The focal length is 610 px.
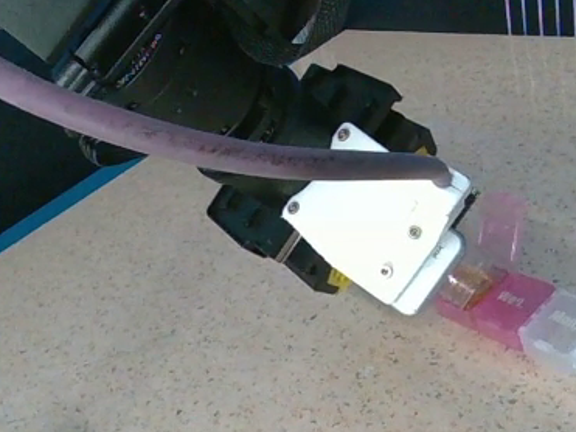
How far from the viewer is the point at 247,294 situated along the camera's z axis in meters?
0.442

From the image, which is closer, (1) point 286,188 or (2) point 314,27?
(2) point 314,27

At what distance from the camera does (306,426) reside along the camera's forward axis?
0.325 metres

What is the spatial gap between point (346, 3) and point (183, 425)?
0.827ft

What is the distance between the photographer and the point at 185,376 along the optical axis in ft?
1.278

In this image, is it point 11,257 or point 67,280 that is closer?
point 67,280

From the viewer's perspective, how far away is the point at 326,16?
22.8 centimetres

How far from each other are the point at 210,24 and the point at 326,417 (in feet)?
0.691

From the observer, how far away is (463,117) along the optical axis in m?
0.549

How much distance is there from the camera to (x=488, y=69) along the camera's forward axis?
0.614 m

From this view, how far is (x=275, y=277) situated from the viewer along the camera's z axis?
1.465 ft

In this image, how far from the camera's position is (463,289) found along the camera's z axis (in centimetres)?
33.2

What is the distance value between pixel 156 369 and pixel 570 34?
50.1 cm

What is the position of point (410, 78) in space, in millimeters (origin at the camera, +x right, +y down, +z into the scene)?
(128, -143, 655)

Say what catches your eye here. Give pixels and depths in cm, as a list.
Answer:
- pill box (573,334): 29.1 cm

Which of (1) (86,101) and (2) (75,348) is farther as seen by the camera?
(2) (75,348)

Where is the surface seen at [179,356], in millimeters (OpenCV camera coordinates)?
(-75, 96, 409)

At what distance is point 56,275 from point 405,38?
1.608 ft
